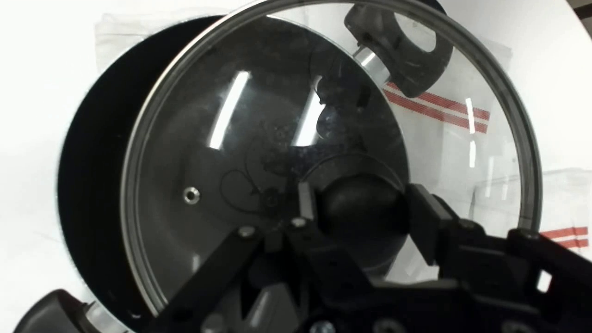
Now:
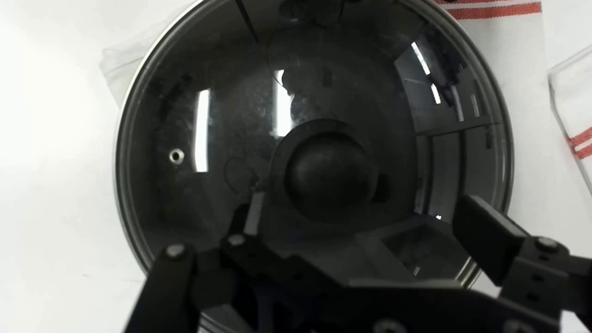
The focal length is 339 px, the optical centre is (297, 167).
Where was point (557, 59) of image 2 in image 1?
[485, 176]
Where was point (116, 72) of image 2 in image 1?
[108, 37]
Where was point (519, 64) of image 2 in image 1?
[455, 168]
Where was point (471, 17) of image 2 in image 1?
[430, 115]
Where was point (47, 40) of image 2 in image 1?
out of view
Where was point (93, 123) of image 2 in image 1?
[65, 73]
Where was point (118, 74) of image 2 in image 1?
[109, 39]
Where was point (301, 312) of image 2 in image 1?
on the gripper
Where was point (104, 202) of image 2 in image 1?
[44, 149]
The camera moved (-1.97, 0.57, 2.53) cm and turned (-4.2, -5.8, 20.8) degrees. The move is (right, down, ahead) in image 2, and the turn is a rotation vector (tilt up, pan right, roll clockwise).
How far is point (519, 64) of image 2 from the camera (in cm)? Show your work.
Match in image 1: (455, 168)
Lens distortion: small
Without the rotation = (455, 168) rotated by (4.2, 5.8, -20.8) degrees = (484, 77)
Disparity in x = 484 - 519 = -35 px
Pixels from centre = 484 - 297 = 187 px
Depth = (focal length * move right - pixels from centre * move ahead) / disparity = (339 * (-1.97) - 187 * 2.53) / (-35) = (-667.83 - 473.11) / (-35) = -1140.94 / (-35) = 32.6 cm
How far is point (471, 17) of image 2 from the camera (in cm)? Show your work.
Match in image 1: (430, 115)
Lens distortion: small
Without the rotation = (430, 115) rotated by (4.2, 5.8, -20.8) degrees = (440, 34)
Disparity in x = 440 - 471 = -31 px
Pixels from centre = 440 - 297 = 143 px
Depth = (focal length * move right - pixels from centre * move ahead) / disparity = (339 * (-1.97) - 143 * 2.53) / (-31) = (-667.83 - 361.79) / (-31) = -1029.62 / (-31) = 33.2 cm
